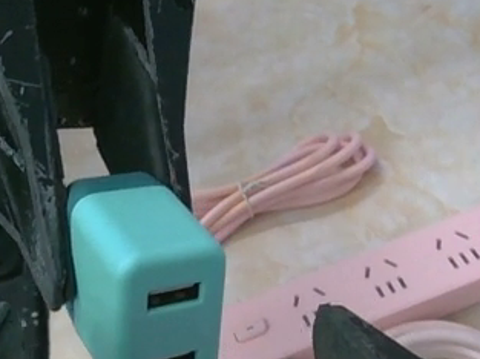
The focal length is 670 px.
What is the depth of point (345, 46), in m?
0.510
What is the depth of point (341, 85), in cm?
48.9
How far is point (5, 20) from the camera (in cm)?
15.8
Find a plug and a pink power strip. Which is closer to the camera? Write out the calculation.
Plug: at (146, 286), depth ≈ 13.7 cm
Pink power strip: at (413, 272), depth ≈ 35.4 cm
Comparison: 13.7 < 35.4
Answer: plug
